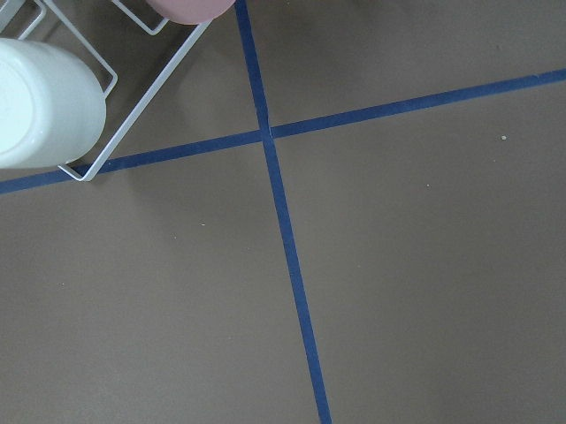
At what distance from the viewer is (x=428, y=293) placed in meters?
0.355

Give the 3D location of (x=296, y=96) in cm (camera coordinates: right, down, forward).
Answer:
(1.1, -9.8, 34.0)

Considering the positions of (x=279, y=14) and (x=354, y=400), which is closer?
(x=279, y=14)

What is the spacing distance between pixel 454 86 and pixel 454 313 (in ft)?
0.637

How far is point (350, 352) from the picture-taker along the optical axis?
35.6 centimetres

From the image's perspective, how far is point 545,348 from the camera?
363 mm

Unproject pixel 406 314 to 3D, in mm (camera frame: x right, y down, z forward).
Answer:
(106, 87, 356)

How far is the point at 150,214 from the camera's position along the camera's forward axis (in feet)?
1.122

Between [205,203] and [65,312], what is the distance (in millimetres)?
149

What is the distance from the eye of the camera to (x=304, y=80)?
340mm

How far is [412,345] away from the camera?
0.358 metres

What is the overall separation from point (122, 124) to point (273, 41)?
5.53 inches

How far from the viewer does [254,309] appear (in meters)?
0.350

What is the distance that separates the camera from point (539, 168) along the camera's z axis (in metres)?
0.352

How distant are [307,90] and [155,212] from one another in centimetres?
16.2

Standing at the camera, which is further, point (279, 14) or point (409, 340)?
point (409, 340)

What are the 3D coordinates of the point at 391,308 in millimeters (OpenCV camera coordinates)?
(93, 81, 355)

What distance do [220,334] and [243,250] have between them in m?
0.075

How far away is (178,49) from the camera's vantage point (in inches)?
13.12

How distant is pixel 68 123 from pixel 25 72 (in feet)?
0.098
